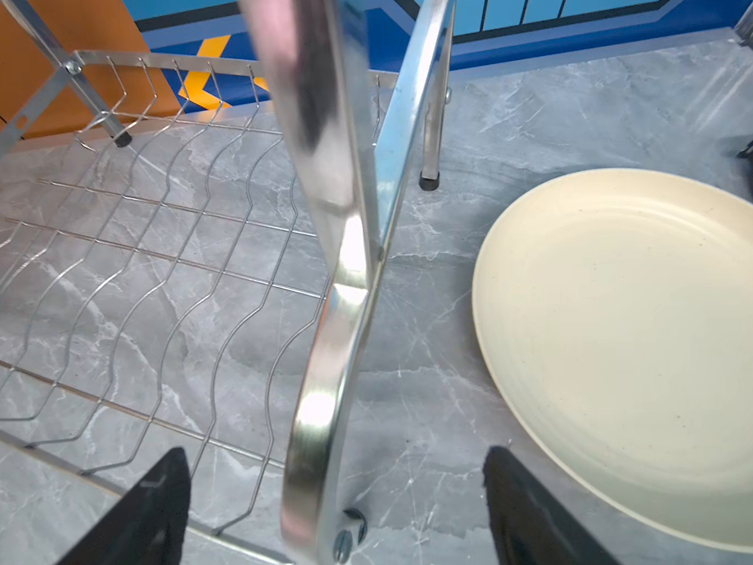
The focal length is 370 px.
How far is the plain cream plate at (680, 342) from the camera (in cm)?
20.0
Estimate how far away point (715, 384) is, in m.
0.207
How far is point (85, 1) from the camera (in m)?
0.329
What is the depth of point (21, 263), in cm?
32.6
